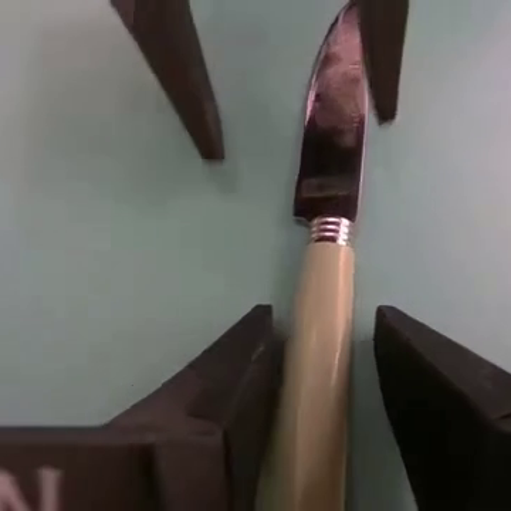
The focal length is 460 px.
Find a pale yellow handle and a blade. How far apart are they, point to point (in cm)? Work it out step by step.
Pale yellow handle: pixel (307, 474), depth ≈ 8.4 cm
Blade: pixel (328, 183), depth ≈ 11.1 cm
Difference across the image ≈ 5.8 cm
Depth difference = 11.1 - 8.4 = 2.7 cm
Total distance = sqrt(difference across the image^2 + depth difference^2) = sqrt(5.8^2 + 2.7^2) = 6.4 cm
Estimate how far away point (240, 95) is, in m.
0.128
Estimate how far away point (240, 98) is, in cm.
12.7
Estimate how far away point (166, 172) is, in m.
0.114
